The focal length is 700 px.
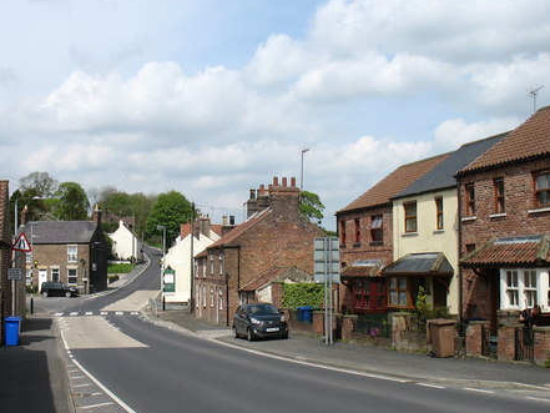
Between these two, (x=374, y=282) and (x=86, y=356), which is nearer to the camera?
(x=86, y=356)

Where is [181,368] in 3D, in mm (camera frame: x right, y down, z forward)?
(-2769, 4801, 20476)

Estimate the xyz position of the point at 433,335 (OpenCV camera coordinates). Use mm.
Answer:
(5027, 4087, 22327)

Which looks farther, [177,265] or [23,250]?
[177,265]

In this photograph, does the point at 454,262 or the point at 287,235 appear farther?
the point at 287,235

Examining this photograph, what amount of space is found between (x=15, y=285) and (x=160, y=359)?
17799 millimetres

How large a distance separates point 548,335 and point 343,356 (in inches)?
273

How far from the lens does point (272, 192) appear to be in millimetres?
45471

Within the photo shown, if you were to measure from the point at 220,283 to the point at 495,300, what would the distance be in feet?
76.6

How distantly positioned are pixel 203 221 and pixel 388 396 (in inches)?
2109

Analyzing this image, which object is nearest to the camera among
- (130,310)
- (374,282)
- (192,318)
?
(374,282)

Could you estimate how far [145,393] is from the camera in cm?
1540

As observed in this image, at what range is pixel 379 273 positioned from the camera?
33516mm

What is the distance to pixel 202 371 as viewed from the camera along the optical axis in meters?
19.7

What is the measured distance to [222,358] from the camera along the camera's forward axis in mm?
23736

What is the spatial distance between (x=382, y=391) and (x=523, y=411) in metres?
3.51

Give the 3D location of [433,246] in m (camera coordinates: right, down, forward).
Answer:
(6.74, 1.72, 30.15)

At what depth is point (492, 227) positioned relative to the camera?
25750 mm

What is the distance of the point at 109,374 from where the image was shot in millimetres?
19247

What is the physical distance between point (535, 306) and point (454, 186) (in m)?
7.82

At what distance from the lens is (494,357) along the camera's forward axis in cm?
2097

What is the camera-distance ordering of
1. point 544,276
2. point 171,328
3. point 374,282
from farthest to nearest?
point 171,328
point 374,282
point 544,276

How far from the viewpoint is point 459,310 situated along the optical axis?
27.6 meters
